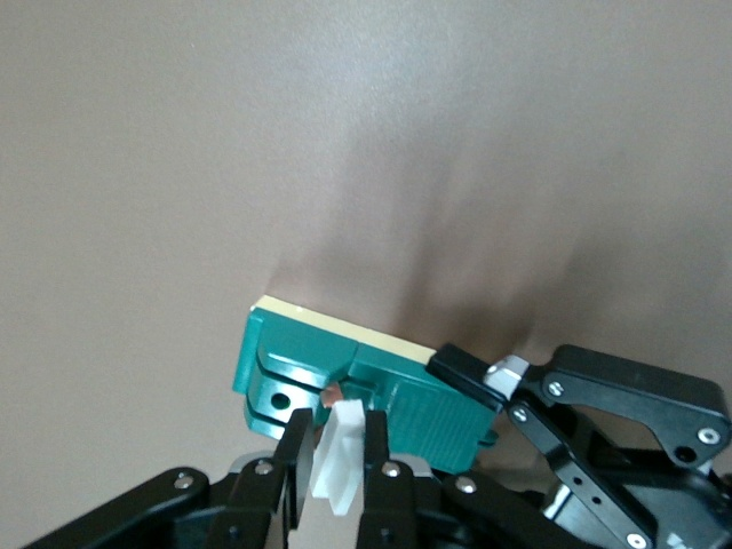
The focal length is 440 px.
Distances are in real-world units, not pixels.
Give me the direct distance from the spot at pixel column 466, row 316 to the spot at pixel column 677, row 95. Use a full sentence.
The segment joining the spot at pixel column 466, row 316 and the spot at pixel column 677, row 95 has a length of 12.5 centimetres.
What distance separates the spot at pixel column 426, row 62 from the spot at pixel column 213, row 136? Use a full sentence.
From the spot at pixel column 426, row 62 to the spot at pixel column 213, row 136 it is 10.0 centimetres.
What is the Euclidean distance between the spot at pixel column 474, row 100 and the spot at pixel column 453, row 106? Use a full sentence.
The estimated distance from the spot at pixel column 453, row 106 to the spot at pixel column 474, row 100 is 0.9 centimetres.
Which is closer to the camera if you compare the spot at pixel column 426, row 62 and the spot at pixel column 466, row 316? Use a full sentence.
Between the spot at pixel column 426, row 62 and the spot at pixel column 466, row 316, the one that comes first in depth is the spot at pixel column 426, row 62.
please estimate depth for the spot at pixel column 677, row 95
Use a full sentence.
From where the picture was taken, the spot at pixel column 677, row 95 is about 17.5 centimetres away.
